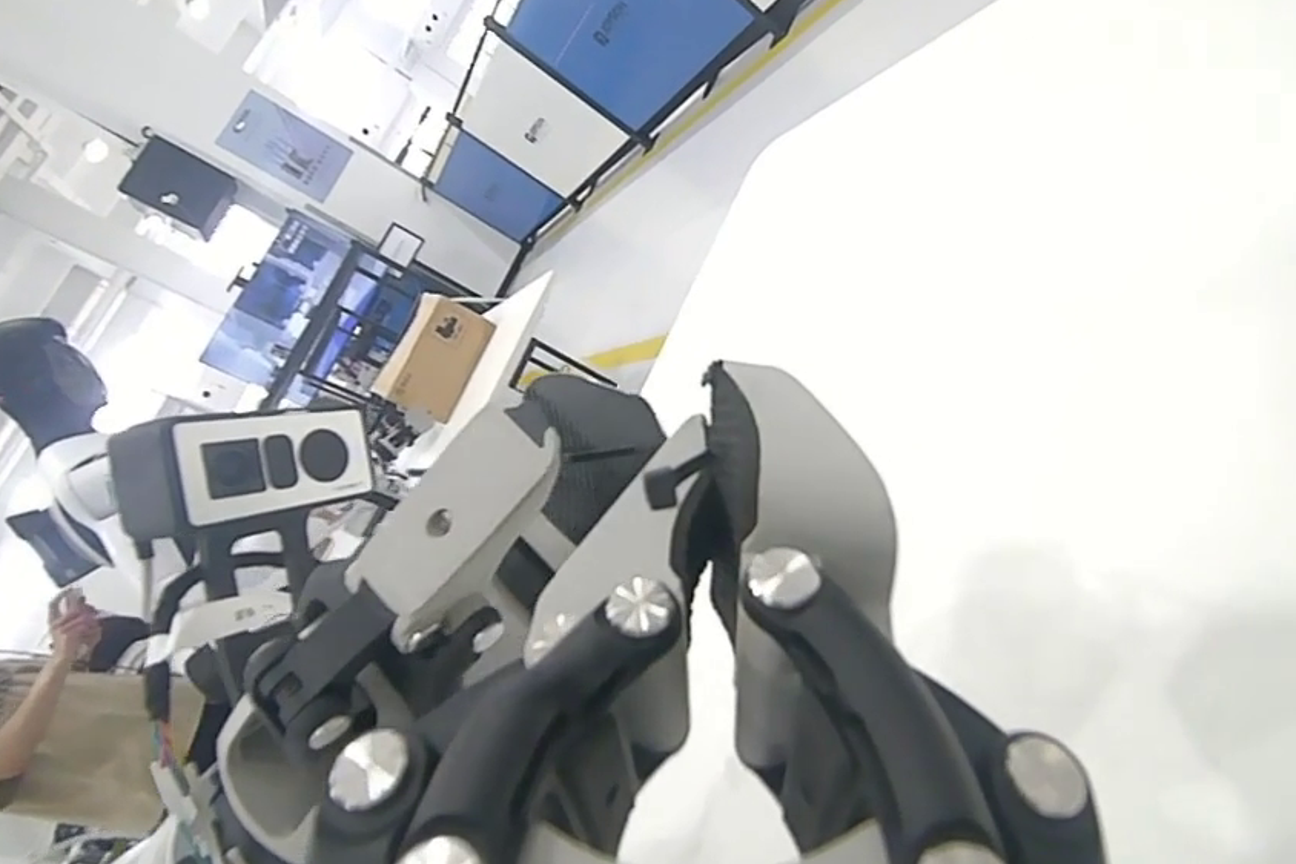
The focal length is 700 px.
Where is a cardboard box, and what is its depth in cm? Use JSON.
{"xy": [446, 341], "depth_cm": 168.8}
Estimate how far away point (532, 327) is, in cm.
153.9
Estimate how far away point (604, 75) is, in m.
3.538
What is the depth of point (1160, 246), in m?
0.267
